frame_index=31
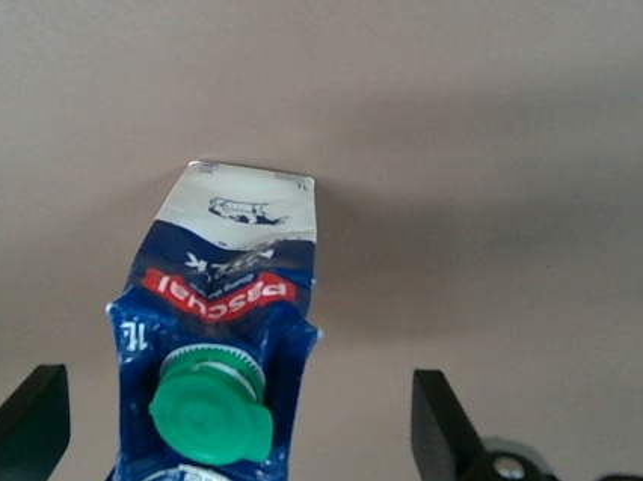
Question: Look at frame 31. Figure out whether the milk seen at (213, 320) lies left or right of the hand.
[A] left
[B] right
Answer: A

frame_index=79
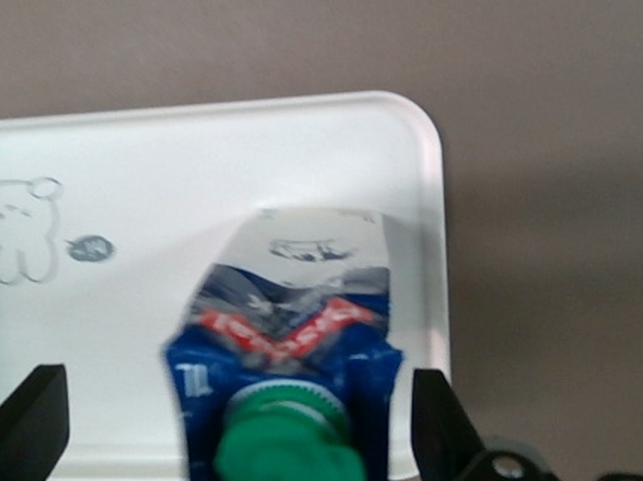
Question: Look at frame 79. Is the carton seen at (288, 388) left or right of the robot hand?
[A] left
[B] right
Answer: B

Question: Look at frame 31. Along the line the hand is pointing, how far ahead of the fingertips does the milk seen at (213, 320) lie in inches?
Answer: 0.7 inches

